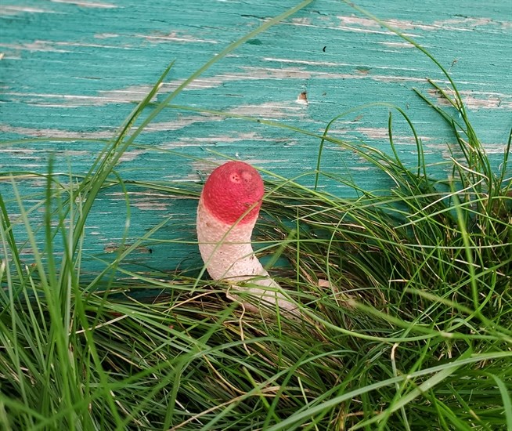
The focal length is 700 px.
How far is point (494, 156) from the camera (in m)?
0.395
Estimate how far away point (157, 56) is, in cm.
30.3
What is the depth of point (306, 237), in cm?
38.8
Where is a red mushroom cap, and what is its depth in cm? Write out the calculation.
Location: (233, 192)
Edge pixels: (220, 219), (247, 164)
Span in the image = √((247 - 220)² + (219 - 164)²) = 61 px
Real span ≈ 2.7 cm
Distance = focal length × real span / span in the image = 700 × 2.7 / 61 = 31.0 cm
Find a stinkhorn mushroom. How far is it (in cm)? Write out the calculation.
Location: (235, 235)
Edge pixels: (219, 166), (255, 310)
Span in the image = √((255 - 219)² + (310 - 166)²) = 148 px
Real span ≈ 6.7 cm
Distance = focal length × real span / span in the image = 700 × 6.7 / 148 = 31.7 cm
